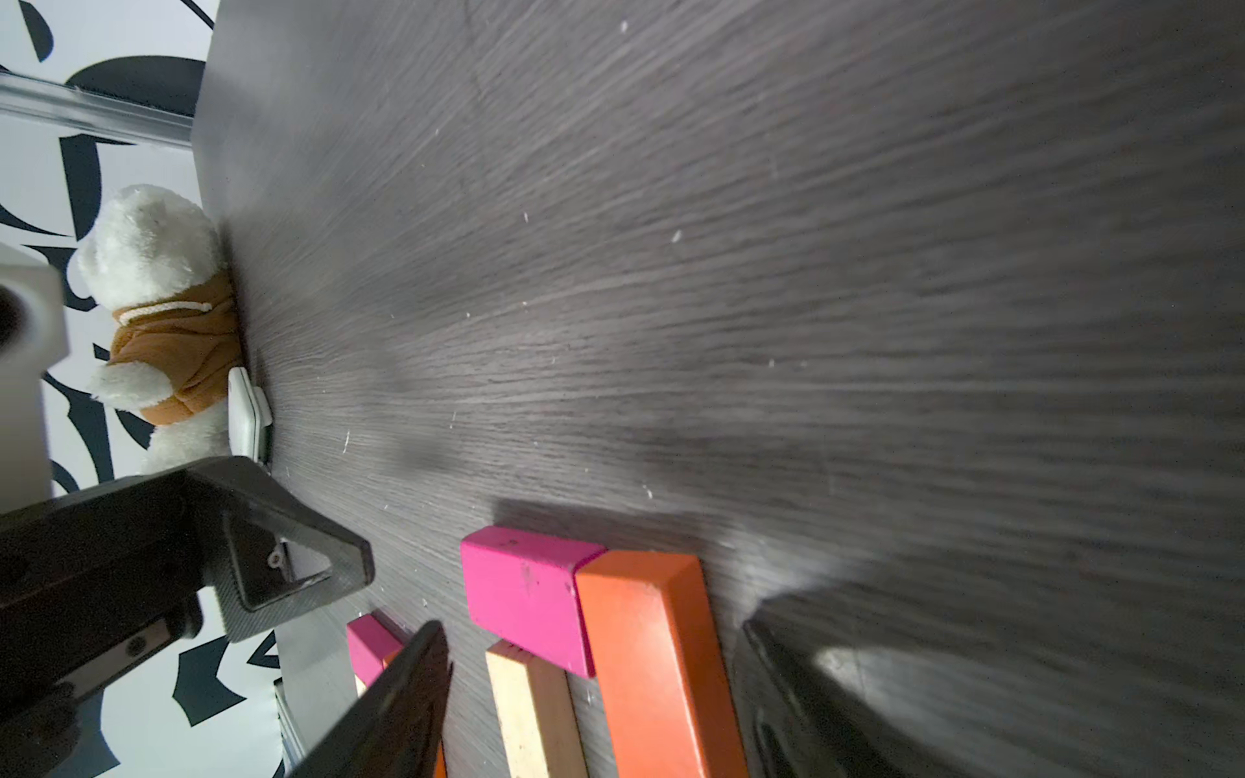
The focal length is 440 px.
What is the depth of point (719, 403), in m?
0.09
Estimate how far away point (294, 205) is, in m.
0.28
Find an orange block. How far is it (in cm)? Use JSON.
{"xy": [664, 666], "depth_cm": 9.3}
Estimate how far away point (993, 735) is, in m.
0.07
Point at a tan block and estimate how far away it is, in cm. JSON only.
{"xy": [535, 714], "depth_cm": 13.3}
